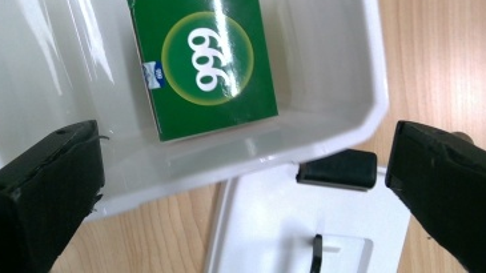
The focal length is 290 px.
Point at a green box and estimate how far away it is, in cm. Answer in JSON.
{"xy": [199, 21], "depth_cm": 16.4}
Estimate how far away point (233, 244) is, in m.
0.244
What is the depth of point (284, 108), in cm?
26.4
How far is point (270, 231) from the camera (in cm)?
24.7
